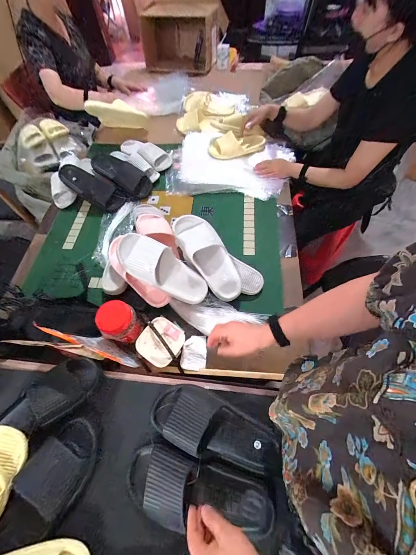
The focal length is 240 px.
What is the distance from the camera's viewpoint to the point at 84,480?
445mm

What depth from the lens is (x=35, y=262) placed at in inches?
32.91

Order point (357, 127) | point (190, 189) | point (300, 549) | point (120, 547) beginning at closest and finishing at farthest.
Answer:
1. point (300, 549)
2. point (120, 547)
3. point (190, 189)
4. point (357, 127)

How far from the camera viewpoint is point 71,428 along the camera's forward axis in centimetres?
48.6

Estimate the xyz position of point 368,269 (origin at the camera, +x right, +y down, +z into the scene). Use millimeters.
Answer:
(738, -39, 1087)

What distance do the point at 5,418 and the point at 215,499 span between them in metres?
0.439

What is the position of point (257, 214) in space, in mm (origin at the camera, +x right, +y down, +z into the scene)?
(192, -243, 914)

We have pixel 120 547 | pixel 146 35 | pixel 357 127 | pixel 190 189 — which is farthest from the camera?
pixel 146 35

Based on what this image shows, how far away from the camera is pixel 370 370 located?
23.1cm

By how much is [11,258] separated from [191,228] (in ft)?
3.680

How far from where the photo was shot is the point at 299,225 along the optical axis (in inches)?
51.66

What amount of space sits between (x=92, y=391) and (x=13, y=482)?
17.7cm

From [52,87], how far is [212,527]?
1.524 meters

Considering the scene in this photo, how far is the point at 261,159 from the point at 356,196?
1.554ft

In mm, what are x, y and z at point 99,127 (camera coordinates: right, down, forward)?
(-566, -783, 1232)

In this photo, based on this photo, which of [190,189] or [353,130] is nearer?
[190,189]

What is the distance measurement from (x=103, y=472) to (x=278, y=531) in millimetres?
329

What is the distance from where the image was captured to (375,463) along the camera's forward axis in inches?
7.86

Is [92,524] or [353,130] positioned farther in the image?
[353,130]

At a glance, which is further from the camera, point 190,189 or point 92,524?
point 190,189

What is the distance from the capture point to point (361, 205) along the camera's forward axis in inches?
45.06

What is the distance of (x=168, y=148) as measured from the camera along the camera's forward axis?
1083mm

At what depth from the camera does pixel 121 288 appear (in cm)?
74.4
